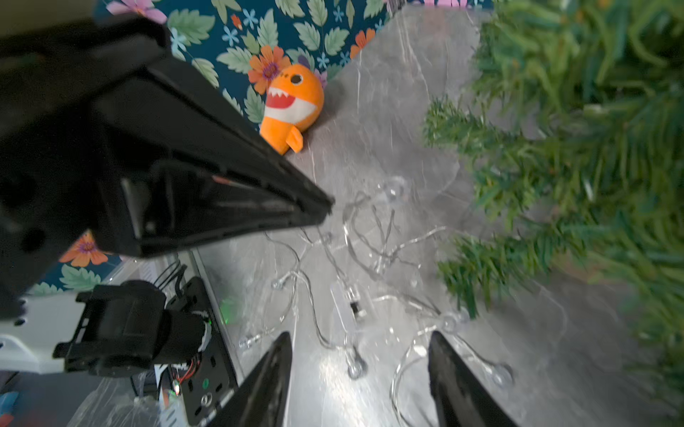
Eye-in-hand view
The Euclidean distance from the gripper fingertips to the orange shark plush is 426mm.
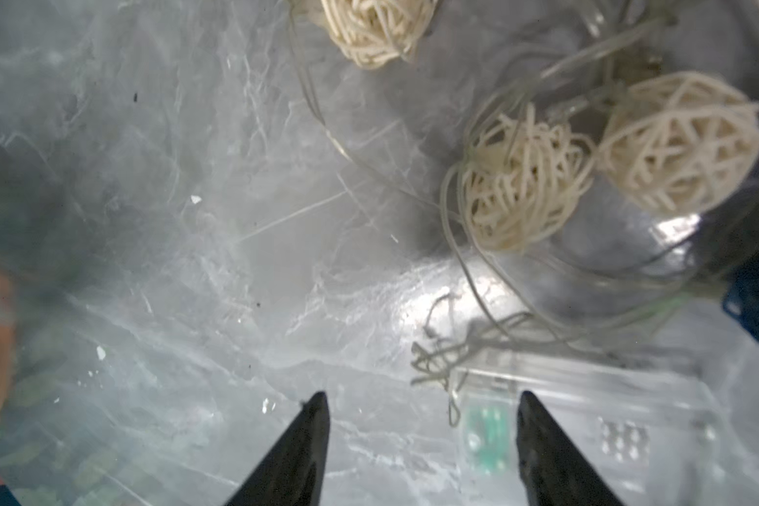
The Euclidean distance from the gripper fingertips to the cream wicker ball seen at (557, 165) is 75mm.
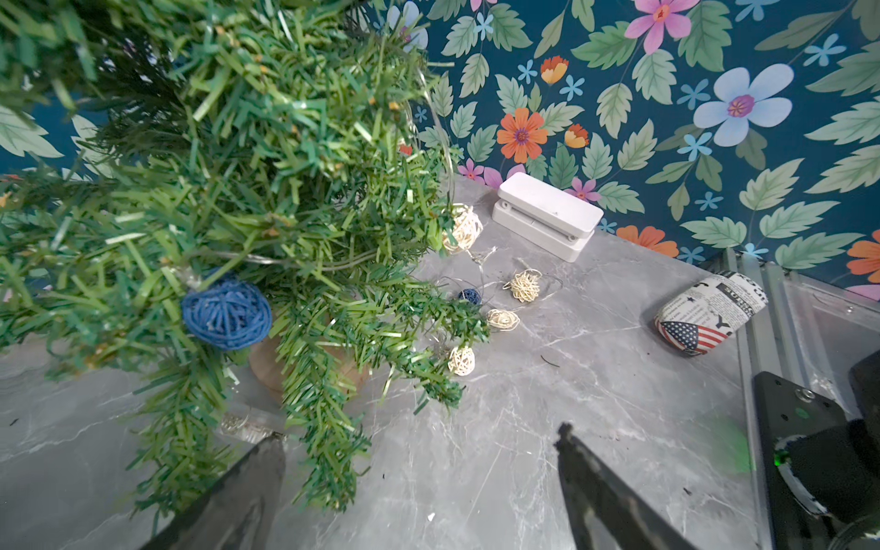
The Euclidean distance from the gripper fingertips to the newsprint-and-flag patterned roll is 422mm.
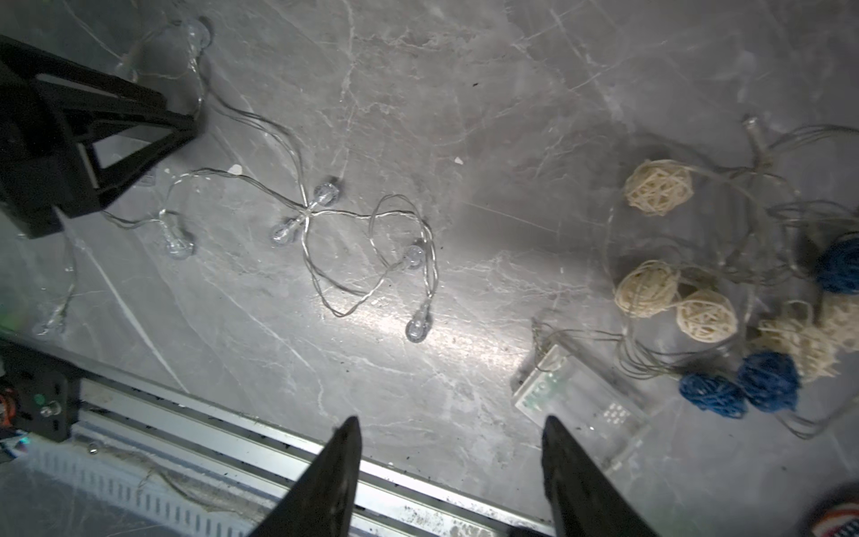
The Euclidean distance from the gripper fingertips to the bulb seen at (418, 327) is 133mm.
